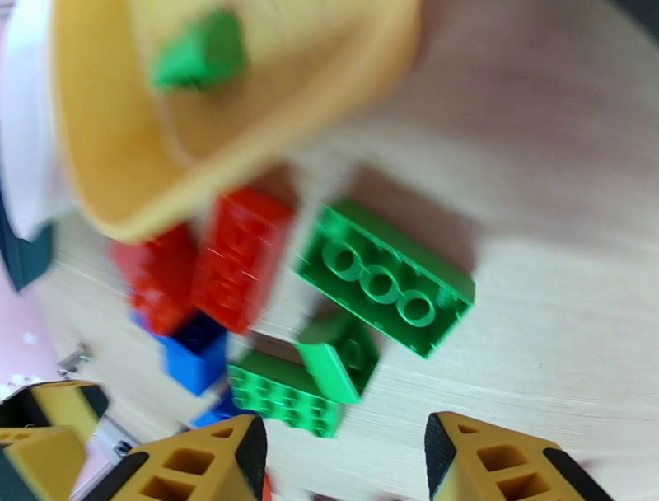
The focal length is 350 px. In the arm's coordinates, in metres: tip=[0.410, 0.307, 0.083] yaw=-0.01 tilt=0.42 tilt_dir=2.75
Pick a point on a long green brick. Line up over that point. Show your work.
Long green brick: at (383, 276)
Spot straight below the gripper: (406, 323)
Gap right in the picture ≈ -0.007 m
Gap up in the picture ≈ 0.027 m
Picture right, in the arm's axes = (cos(yaw), sin(yaw)) = (cos(-0.01), sin(-0.01)) = (1.000, -0.010)
Picture up, in the arm's axes = (-sin(yaw), cos(yaw)) = (0.010, 1.000)
Move = gap right × picture right + gap up × picture up = -0.007 × (1.000, -0.010) + 0.027 × (0.010, 1.000) = (-0.007, 0.027) m
Target = tip + move = (0.410, 0.307) + (-0.007, 0.027) = (0.403, 0.334) m
Length of the move = √((-0.007)² + 0.027²) = 0.028 m
Already lined up (within 0.02 m)? 0.028 ≥ 0.02, so no
